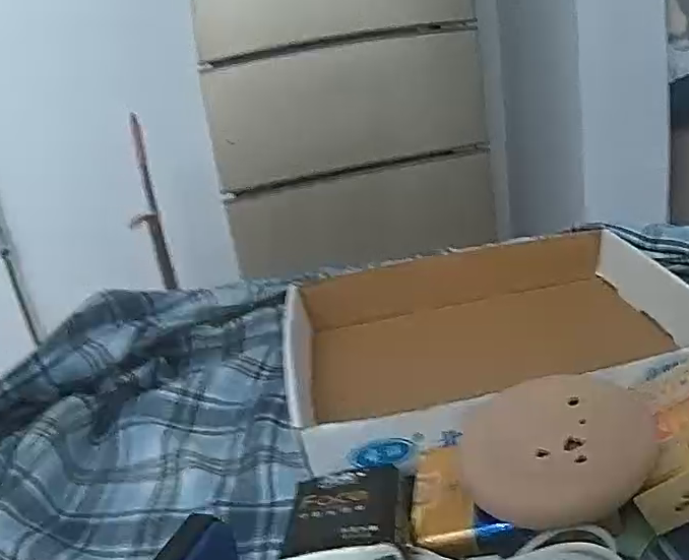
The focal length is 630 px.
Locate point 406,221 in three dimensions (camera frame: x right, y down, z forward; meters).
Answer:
(0.123, -0.118, 1.243)

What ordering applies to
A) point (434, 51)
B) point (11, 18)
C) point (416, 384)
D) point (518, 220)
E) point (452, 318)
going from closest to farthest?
point (416, 384), point (452, 318), point (434, 51), point (11, 18), point (518, 220)

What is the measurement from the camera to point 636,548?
0.705 feet

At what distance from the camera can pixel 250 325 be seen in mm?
471

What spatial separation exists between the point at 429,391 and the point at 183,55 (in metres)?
1.45

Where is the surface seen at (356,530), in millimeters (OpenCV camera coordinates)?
(2, 96, 228)

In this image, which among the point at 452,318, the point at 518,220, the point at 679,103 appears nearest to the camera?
the point at 452,318

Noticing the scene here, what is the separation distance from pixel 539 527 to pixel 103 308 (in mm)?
338

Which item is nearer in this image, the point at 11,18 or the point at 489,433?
the point at 489,433

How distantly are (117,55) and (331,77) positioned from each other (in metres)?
0.75

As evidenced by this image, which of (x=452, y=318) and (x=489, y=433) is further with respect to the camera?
(x=452, y=318)

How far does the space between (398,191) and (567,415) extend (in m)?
1.00

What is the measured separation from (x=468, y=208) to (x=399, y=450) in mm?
1014

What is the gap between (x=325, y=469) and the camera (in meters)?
0.29

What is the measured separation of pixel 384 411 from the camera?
35.9cm

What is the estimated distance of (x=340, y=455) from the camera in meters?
0.29

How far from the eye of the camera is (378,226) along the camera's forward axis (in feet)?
4.06

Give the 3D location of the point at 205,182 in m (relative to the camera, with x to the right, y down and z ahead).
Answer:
(-0.387, -0.267, 1.678)

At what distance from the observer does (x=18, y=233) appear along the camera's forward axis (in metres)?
1.63

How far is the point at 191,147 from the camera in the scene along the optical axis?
1.64 meters

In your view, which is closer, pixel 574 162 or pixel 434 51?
pixel 434 51

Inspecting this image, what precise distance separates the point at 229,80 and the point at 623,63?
864mm

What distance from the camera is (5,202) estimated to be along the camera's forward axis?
1.59m
